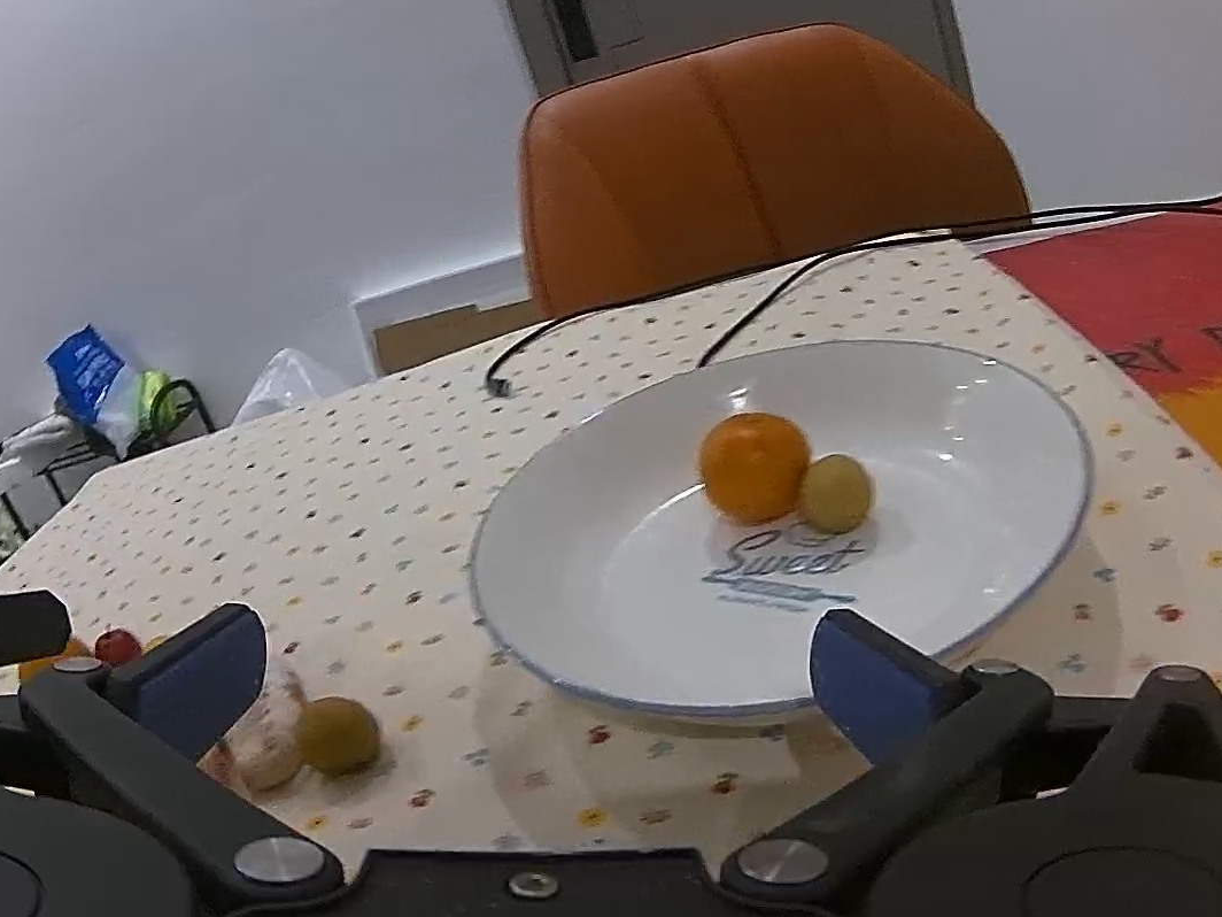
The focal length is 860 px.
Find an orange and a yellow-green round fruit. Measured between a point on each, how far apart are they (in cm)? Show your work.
Orange: pixel (753, 455), depth ~ 29.7 cm
Yellow-green round fruit: pixel (837, 486), depth ~ 27.9 cm
Difference in the image plane ~ 2.8 cm
Depth difference = 29.7 - 27.9 = 1.8 cm
Total distance = sqrt(difference in the image plane**2 + depth difference**2) = sqrt(2.8**2 + 1.8**2) = 3.3 cm
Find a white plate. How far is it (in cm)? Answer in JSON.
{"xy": [608, 570], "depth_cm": 30.9}
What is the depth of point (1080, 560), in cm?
23.3
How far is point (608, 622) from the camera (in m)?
0.28
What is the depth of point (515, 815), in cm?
22.4
